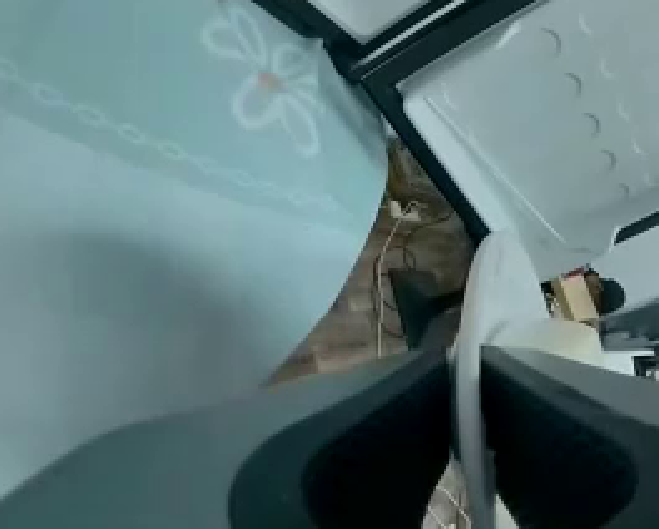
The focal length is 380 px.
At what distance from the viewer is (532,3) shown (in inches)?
10.69

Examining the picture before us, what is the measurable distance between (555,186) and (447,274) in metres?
1.669

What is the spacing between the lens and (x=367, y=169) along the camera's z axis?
15.73 inches

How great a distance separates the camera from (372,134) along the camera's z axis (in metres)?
0.428

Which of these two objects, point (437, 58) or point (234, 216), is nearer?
point (234, 216)

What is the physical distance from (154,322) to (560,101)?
1.357 ft

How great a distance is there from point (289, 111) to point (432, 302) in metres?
1.553

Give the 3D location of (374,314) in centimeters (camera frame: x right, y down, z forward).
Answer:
(16.8, 19.6, 151.5)

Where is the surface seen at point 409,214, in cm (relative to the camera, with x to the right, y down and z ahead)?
(36.0, -22.3, 172.4)

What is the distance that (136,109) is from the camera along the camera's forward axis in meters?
0.226

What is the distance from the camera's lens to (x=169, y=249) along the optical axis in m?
0.223

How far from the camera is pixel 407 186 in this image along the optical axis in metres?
1.670

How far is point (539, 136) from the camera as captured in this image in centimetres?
36.9

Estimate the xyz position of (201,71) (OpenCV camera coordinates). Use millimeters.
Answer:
(-102, -135, 267)

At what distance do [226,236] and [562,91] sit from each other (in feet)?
1.179

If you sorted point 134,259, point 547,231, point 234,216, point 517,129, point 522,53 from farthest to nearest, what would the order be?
point 547,231
point 517,129
point 522,53
point 234,216
point 134,259

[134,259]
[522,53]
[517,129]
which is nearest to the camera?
[134,259]

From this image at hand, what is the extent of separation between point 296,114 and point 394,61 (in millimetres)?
135

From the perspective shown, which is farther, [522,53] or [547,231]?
[547,231]

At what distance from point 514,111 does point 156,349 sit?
0.388 m

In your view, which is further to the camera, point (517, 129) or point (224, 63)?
point (517, 129)

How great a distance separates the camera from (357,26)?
1.232 feet

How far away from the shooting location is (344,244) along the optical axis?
338 mm
